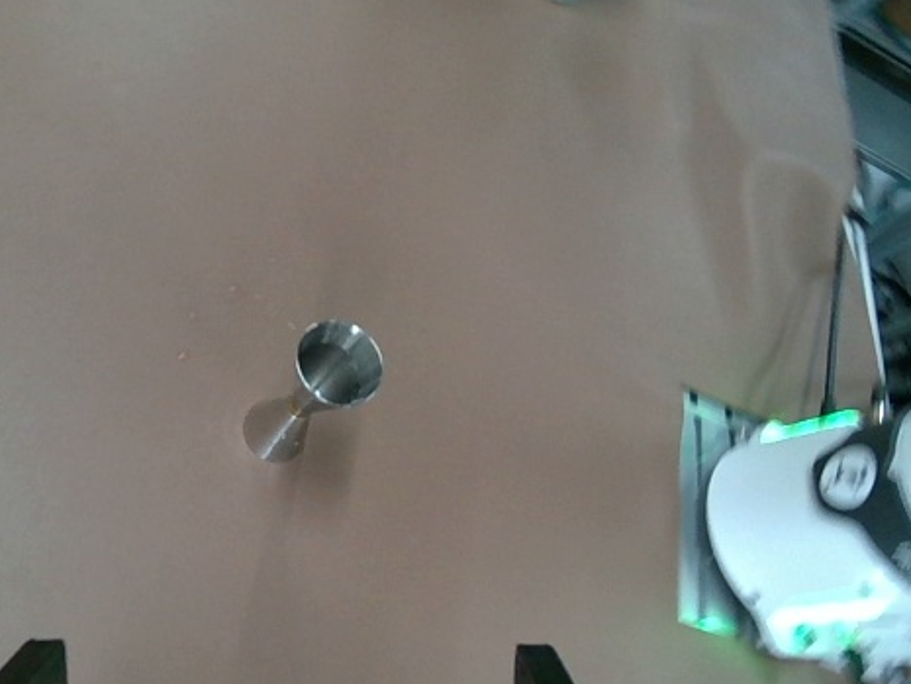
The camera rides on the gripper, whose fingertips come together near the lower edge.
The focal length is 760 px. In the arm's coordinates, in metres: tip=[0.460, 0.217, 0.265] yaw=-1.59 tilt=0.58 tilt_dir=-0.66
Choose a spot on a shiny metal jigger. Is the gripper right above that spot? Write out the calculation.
Shiny metal jigger: pixel (337, 355)
Spot straight below the gripper: (139, 659)
Offset right in the picture: about 0.090 m
Offset up in the picture: about 0.160 m
Picture right, in the arm's axes = (cos(yaw), sin(yaw)) = (cos(-1.59), sin(-1.59)) = (-0.019, -1.000)
Picture up, in the arm's axes = (-sin(yaw), cos(yaw)) = (1.000, -0.019)
Move = offset right * picture right + offset up * picture up = 0.090 * (-0.019, -1.000) + 0.160 * (1.000, -0.019) = (0.158, -0.093) m
Target = tip + move = (0.460, 0.217) + (0.158, -0.093) = (0.618, 0.124) m
Length of the move = sqrt(0.158^2 + (-0.093)^2) = 0.183 m
Lined up (within 0.02 m)? 0.183 >= 0.02, so no
